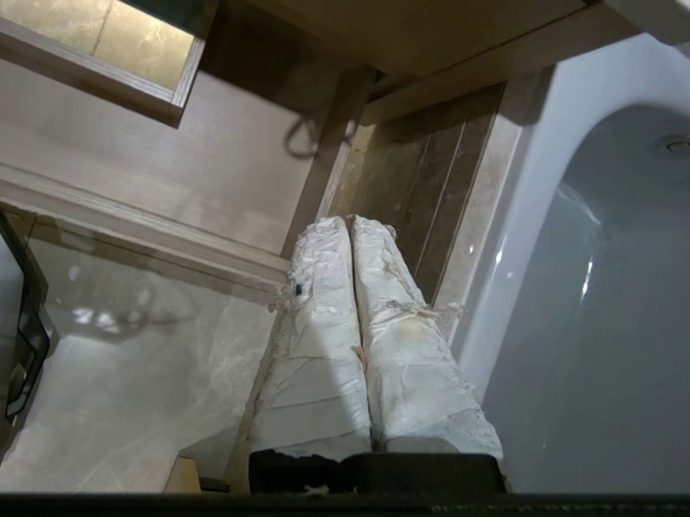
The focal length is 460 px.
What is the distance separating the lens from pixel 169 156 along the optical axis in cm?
73.1

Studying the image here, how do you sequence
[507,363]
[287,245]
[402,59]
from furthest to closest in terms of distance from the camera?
1. [507,363]
2. [287,245]
3. [402,59]

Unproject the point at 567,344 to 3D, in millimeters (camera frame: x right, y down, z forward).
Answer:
(519, 202, 1122)

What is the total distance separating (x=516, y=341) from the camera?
1.061 meters

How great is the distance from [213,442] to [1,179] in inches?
30.22

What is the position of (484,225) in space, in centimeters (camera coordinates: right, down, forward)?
(17.7, -4.2, 61.0)

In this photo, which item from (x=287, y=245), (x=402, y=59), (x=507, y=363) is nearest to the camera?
(x=402, y=59)

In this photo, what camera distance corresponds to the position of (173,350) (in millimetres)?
1006

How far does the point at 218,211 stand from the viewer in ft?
2.535

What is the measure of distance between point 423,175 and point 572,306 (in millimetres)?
627

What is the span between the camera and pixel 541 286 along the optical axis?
1082 millimetres

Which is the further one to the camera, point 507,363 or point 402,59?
point 507,363

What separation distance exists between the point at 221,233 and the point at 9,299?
1.138 ft

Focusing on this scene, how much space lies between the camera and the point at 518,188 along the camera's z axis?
60.5 cm

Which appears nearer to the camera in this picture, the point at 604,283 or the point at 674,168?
the point at 674,168

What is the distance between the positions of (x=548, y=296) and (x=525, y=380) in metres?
0.202

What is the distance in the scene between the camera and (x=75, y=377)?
93.5cm

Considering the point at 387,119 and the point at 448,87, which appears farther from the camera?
the point at 387,119

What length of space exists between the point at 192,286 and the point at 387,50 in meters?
0.654

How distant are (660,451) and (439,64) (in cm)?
86.8

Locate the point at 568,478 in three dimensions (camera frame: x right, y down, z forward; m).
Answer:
(0.504, 0.499, 1.077)

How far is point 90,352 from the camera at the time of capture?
0.939m

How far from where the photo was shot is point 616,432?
101.2cm
